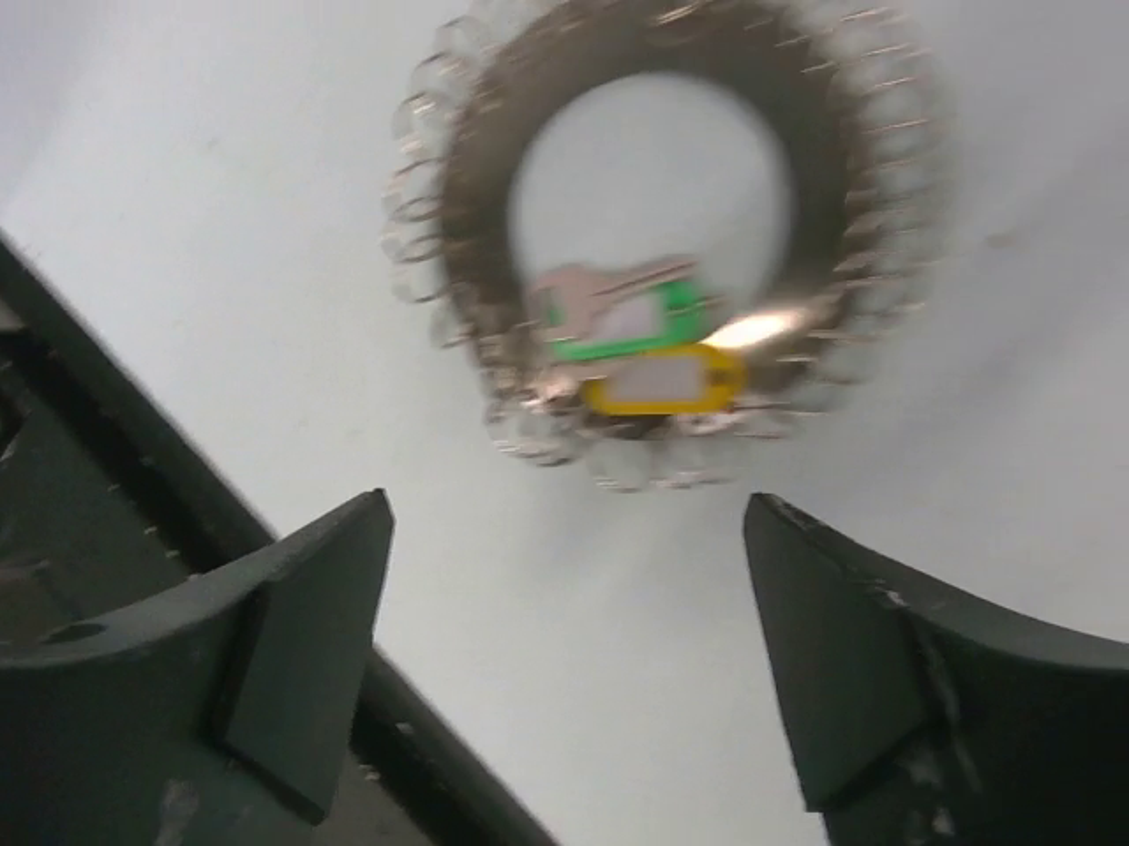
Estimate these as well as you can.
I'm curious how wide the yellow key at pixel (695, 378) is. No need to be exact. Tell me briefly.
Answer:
0.02 meters or so.
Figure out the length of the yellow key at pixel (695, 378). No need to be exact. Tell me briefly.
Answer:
close to 0.05 meters
